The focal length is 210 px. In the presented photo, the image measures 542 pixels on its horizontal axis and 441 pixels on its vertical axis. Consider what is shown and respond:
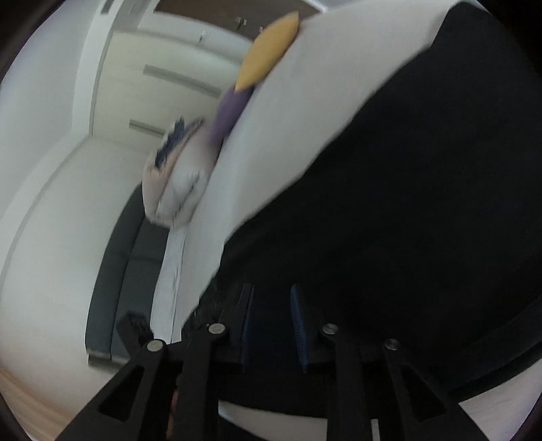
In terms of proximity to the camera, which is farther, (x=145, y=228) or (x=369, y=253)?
(x=145, y=228)

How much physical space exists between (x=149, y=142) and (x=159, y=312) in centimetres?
259.0

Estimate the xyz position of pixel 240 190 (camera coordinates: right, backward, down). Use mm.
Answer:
(-79, -528, -113)

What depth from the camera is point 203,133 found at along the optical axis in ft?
4.33

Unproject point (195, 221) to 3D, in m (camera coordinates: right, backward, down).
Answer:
(-0.425, -1.142, -0.075)

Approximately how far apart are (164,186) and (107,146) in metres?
2.18

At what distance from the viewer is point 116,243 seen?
1.53m

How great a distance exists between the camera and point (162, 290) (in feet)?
3.95

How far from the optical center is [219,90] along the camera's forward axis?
223.3cm

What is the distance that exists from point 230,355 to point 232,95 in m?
1.25

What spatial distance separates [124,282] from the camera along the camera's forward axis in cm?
139.7

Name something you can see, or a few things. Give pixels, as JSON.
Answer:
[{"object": "pants", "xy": [406, 203]}]

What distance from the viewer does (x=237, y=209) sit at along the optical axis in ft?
1.65

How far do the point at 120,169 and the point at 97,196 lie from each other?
1.874ft

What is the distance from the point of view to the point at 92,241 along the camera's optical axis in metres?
1.49

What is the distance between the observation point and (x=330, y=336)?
73mm

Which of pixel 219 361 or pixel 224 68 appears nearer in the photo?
pixel 219 361

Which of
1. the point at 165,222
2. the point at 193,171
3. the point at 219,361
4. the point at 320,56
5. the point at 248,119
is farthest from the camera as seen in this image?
the point at 165,222
